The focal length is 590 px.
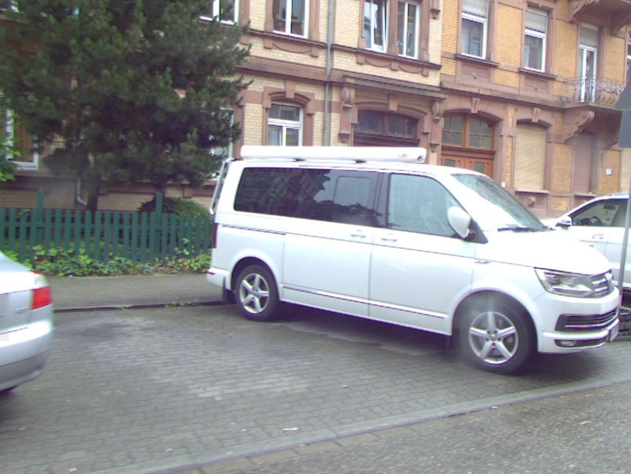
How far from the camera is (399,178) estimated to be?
6170 millimetres

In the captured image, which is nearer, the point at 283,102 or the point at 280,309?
the point at 280,309

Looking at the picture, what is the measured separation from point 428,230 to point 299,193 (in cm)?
163

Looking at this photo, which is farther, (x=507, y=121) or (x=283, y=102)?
(x=507, y=121)

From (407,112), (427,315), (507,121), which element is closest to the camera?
(427,315)

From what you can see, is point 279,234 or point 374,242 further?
point 279,234

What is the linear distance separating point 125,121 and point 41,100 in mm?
1368

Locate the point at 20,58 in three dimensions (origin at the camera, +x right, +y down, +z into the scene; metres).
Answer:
(-4.65, -2.69, 9.34)

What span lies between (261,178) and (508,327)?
11.2 ft

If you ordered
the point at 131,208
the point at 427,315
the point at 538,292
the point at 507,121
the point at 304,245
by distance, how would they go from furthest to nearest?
the point at 507,121, the point at 131,208, the point at 304,245, the point at 427,315, the point at 538,292

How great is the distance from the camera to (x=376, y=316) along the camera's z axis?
628cm

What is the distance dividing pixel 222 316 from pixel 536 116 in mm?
15618

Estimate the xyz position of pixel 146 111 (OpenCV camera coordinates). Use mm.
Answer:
(-2914, -2072, 10191)

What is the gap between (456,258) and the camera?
573 cm

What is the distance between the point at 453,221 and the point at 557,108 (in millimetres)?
16539

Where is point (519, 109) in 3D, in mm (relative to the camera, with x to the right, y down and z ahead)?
(6669, -4003, 19141)

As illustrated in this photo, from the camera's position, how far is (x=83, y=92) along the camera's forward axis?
30.4 feet

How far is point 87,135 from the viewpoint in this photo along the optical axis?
10.1 m

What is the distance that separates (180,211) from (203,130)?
1615 mm

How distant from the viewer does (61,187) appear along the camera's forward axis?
12.5 m

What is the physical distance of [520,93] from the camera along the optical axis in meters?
19.0

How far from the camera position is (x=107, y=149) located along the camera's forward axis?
9830 millimetres

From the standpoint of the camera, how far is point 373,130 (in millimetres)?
16587
